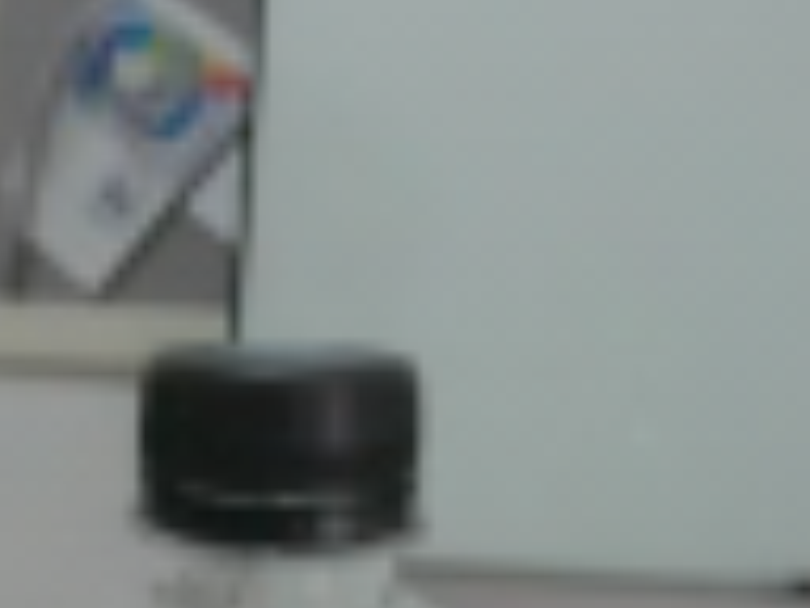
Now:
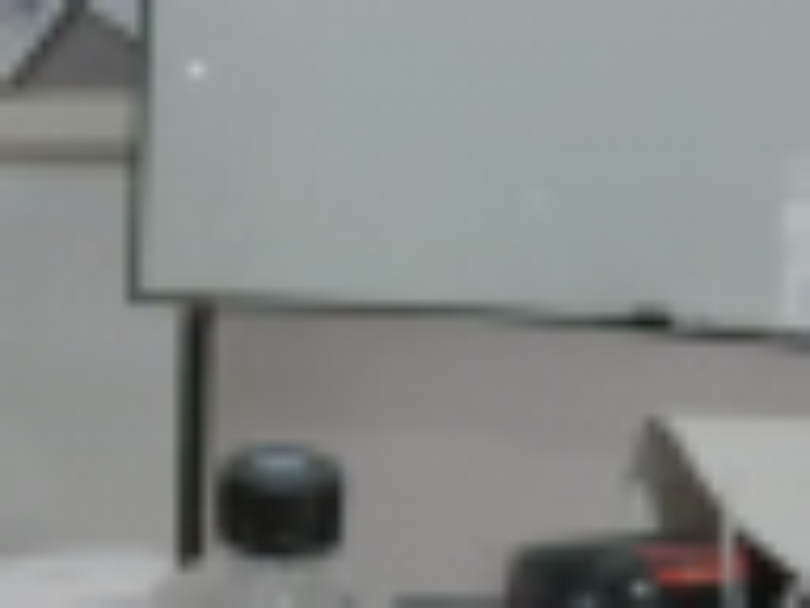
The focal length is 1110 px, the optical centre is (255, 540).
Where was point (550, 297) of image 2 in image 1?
[699, 561]
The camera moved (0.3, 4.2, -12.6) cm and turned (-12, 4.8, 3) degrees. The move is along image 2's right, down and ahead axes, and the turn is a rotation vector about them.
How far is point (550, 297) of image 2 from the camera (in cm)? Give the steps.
Match in image 1: (699, 561)
Lens distortion: too large to triangulate
Depth ≈ 84.5 cm
